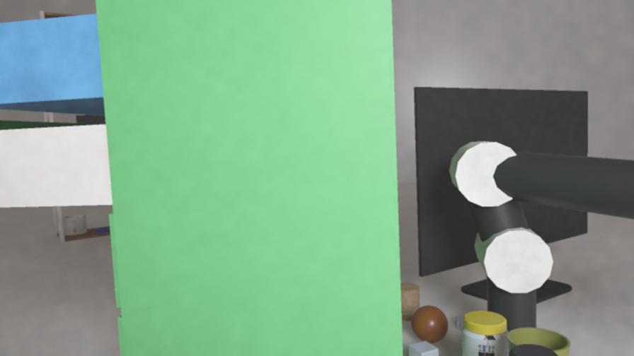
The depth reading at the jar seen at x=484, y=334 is 67.8 cm.
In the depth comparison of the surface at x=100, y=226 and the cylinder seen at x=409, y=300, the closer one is the cylinder seen at x=409, y=300.
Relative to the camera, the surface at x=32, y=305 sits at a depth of 119.7 cm.
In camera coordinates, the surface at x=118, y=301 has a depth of 48.6 cm.
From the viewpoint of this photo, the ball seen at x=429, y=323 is 85.1 cm away.
